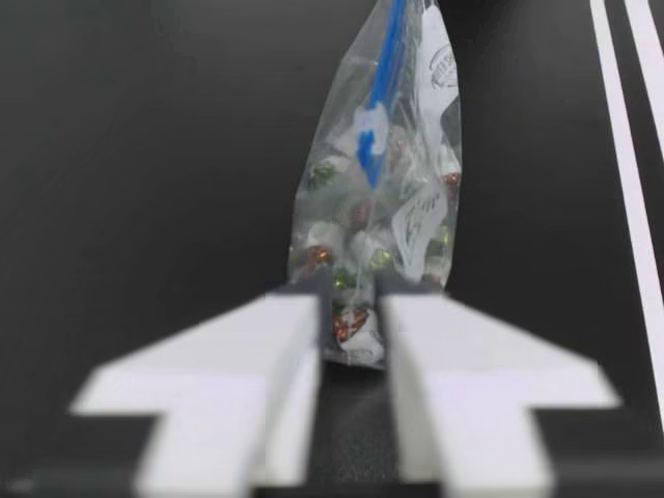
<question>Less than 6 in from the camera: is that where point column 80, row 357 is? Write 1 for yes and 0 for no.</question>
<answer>0</answer>
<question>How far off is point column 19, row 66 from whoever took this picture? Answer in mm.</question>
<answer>416</answer>
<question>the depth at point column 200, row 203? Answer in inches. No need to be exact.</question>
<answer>14</answer>
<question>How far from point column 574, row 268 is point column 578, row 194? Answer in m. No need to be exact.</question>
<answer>0.05</answer>
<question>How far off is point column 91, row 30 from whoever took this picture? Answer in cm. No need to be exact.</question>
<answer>44</answer>
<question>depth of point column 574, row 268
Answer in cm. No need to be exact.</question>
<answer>34</answer>
